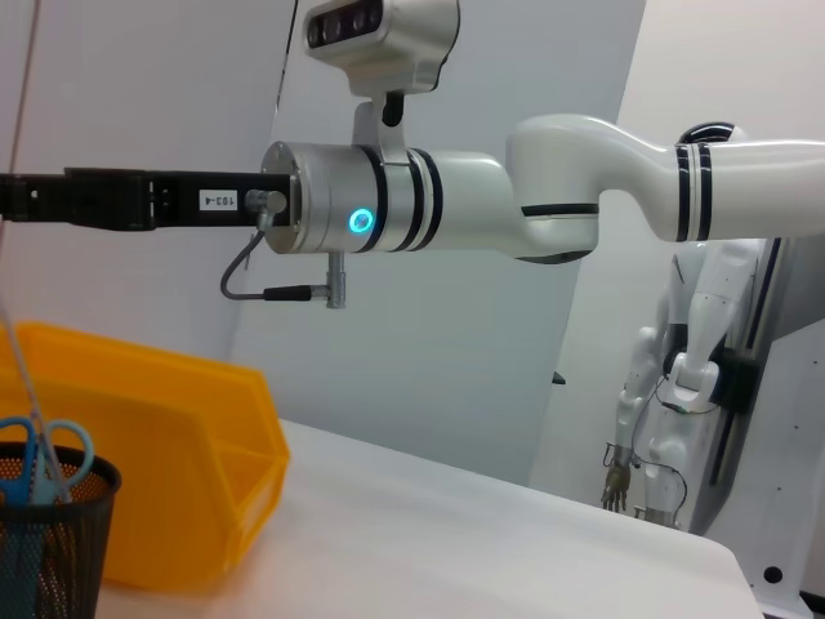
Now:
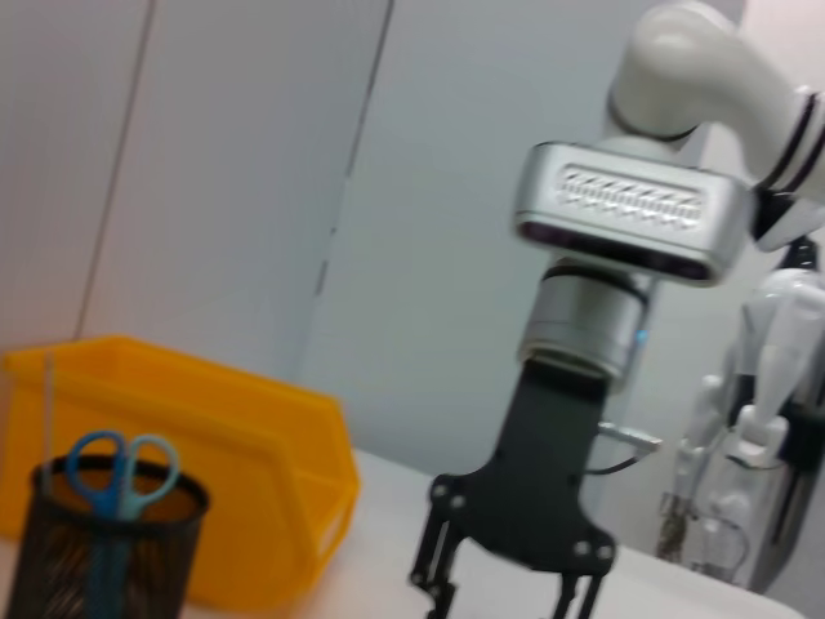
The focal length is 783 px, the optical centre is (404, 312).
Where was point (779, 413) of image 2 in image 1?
[710, 358]
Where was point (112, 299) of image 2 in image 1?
[22, 285]
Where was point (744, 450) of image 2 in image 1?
[679, 397]
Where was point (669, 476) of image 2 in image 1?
[612, 427]
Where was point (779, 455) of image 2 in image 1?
[712, 399]
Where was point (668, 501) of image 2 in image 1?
[611, 451]
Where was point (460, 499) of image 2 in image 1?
moved
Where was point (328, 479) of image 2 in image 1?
[257, 452]
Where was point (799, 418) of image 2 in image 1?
[730, 362]
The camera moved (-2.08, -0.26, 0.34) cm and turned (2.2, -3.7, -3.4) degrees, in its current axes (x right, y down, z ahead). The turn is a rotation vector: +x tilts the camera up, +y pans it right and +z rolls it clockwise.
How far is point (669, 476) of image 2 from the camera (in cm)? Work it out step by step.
Match in image 1: (612, 427)
Lens distortion: small
With the camera's turn undone = (612, 427) rotated by (-2.2, 3.7, 3.4) degrees = (660, 474)
Parallax in x = 660 - 669 = -9 px, too small to triangulate
Estimated depth ~ 254.2 cm
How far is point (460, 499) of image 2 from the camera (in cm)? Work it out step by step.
Match in image 1: it moved, so can't triangulate
Estimated depth ~ 40.6 cm
